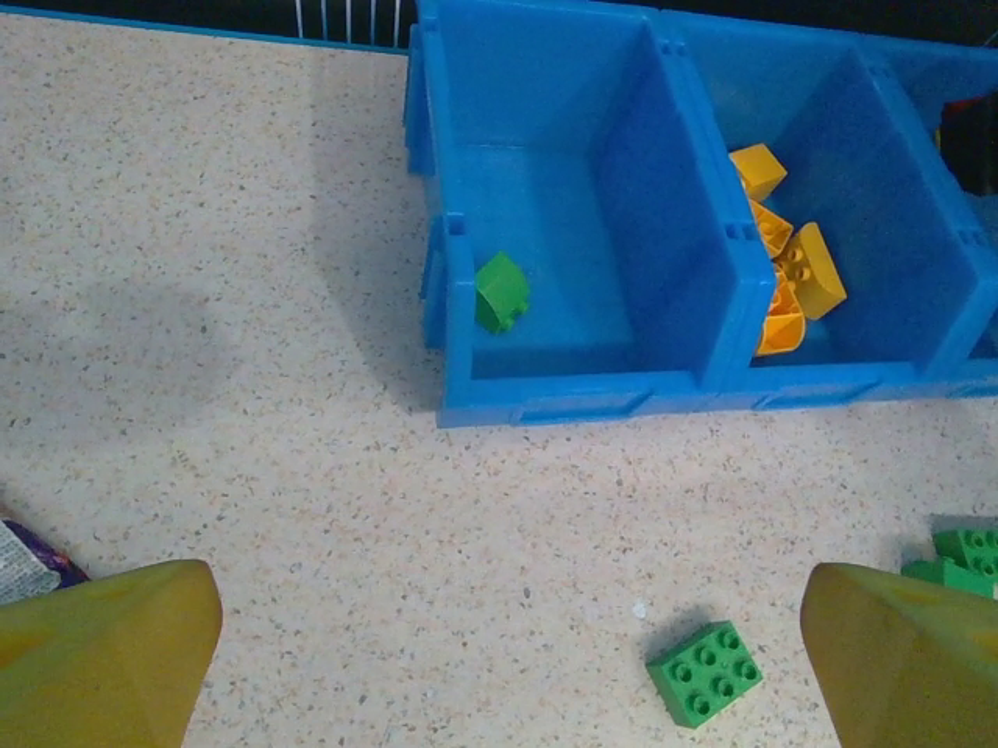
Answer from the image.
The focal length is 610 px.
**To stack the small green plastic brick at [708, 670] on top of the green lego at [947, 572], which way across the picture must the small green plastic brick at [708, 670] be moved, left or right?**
right

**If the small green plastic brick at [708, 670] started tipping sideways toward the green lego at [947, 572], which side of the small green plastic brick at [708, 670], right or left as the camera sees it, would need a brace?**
right

